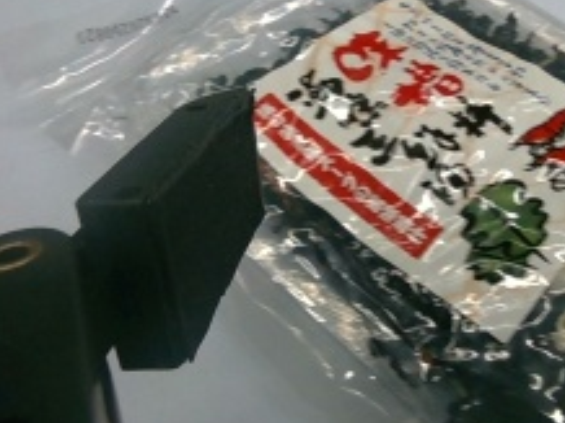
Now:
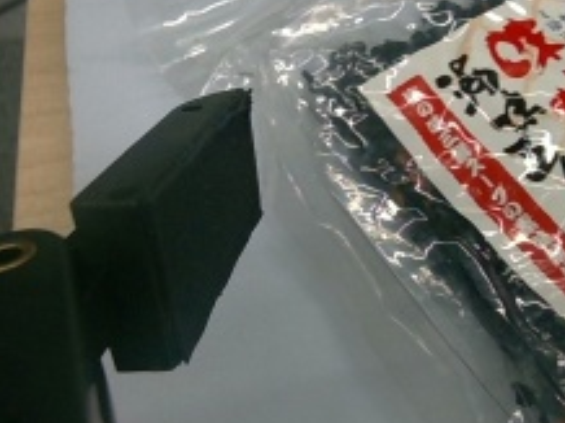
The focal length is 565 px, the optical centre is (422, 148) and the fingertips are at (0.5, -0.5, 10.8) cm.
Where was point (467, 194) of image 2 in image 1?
[320, 186]
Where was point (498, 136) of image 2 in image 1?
[345, 132]
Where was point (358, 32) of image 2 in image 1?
[218, 66]
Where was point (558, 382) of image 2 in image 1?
[406, 331]
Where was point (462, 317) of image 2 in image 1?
[324, 294]
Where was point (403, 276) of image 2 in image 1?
[269, 269]
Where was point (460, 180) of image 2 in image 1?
[312, 175]
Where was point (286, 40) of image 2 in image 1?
[151, 82]
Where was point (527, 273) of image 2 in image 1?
[375, 243]
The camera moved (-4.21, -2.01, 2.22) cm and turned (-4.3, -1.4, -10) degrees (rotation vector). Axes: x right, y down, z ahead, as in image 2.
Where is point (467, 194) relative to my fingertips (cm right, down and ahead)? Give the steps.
In image 1: (320, 186)
Lens distortion: small
Corrected for the turn = (320, 186) rotated by (4.3, 1.4, 10) degrees = (333, 127)
Parallax in x = 333 - 467 = -134 px
Pixels from centre = 333 - 422 = -89 px
Depth = (focal length × move right - pixels from centre × move ahead) / parallax = (565 × (-4.21) - (-89) × 2.22) / (-134) = (-2378.65 - (-197.58)) / (-134) = -2181.07 / (-134) = 16.3 cm
Right of the camera = (x - centre x) × depth / focal length = (467 - 422) × 16.3 / 565 = 1.3 cm
Down from the camera = (y - centre y) × depth / focal length = (194 - 148) × 16.3 / 565 = 1.3 cm
Offset = (right, down, depth) - fingertips = (1.3, 1.3, 16.3) - (0.5, -0.5, 10.8) = (0.8, 1.8, 5.5) cm
Would closing now pinch that exact spot? no
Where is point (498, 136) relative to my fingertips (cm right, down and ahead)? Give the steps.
In image 1: (345, 132)
Lens distortion: small
Corrected for the turn = (345, 132) rotated by (4.3, 1.4, 10) degrees = (366, 78)
Parallax in x = 366 - 498 = -132 px
Pixels from centre = 366 - 422 = -56 px
Depth = (focal length × move right - pixels from centre × move ahead) / parallax = (565 × (-4.21) - (-56) × 2.22) / (-132) = (-2378.65 - (-124.32)) / (-132) = -2254.33 / (-132) = 17.1 cm
Right of the camera = (x - centre x) × depth / focal length = (498 - 422) × 17.1 / 565 = 2.3 cm
Down from the camera = (y - centre y) × depth / focal length = (136 - 148) × 17.1 / 565 = -0.4 cm
Offset = (right, down, depth) - fingertips = (2.3, -0.4, 17.1) - (0.5, -0.5, 10.8) = (1.8, 0.1, 6.3) cm
Would closing now pinch that exact spot? no
